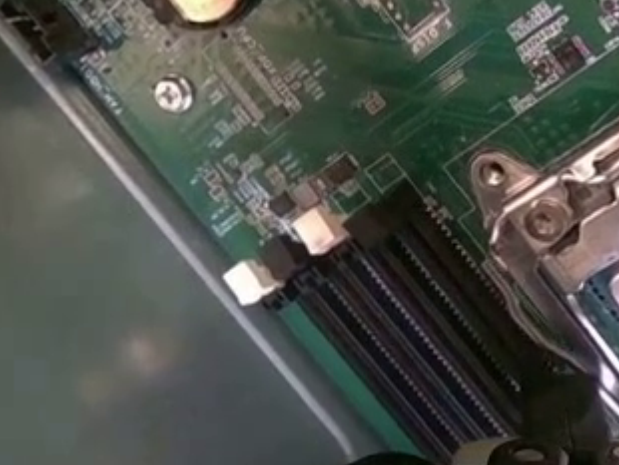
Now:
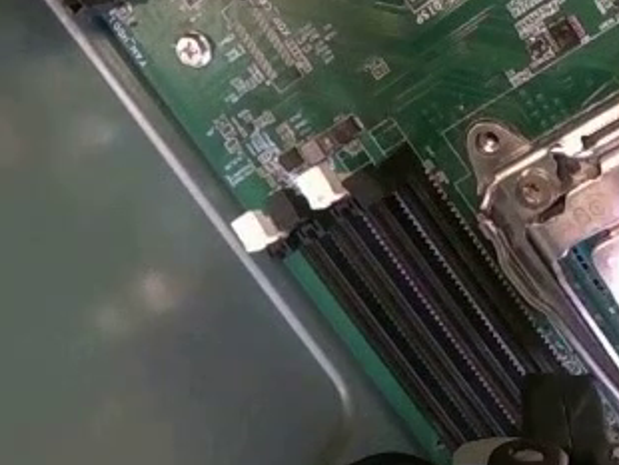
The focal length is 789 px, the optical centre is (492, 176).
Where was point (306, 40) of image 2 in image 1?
[294, 77]
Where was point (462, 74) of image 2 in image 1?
[462, 104]
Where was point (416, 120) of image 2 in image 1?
[415, 155]
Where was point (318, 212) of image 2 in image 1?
[317, 258]
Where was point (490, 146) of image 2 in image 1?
[494, 178]
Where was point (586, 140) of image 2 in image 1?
[598, 165]
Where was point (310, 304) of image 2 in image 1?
[308, 357]
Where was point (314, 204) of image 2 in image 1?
[312, 249]
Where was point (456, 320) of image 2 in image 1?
[466, 364]
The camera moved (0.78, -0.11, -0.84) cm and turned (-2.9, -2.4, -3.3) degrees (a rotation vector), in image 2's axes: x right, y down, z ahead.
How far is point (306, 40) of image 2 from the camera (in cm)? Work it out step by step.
Match in image 1: (294, 77)
Lens distortion: small
Corrected for the turn = (294, 77) rotated by (2.9, 2.4, 3.3) degrees = (334, 27)
Parallax in x = 334 − 306 = 28 px
Pixels from centre = 334 − 492 = -158 px
Depth = (focal length × move right − pixels from centre × move ahead) / parallax = (789 × 0.78 − (-158) × (-0.84)) / 28 = (615.42 − 132.72) / 28 = 482.7 / 28 = 17.2 cm
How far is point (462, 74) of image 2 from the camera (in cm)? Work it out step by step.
Match in image 1: (462, 104)
Lens distortion: small
Corrected for the turn = (462, 104) rotated by (2.9, 2.4, 3.3) degrees = (500, 63)
Parallax in x = 500 − 462 = 38 px
Pixels from centre = 500 − 492 = 8 px
Depth = (focal length × move right − pixels from centre × move ahead) / parallax = (789 × 0.78 − 8 × (-0.84)) / 38 = (615.42 − (-6.72)) / 38 = 622.14 / 38 = 16.4 cm
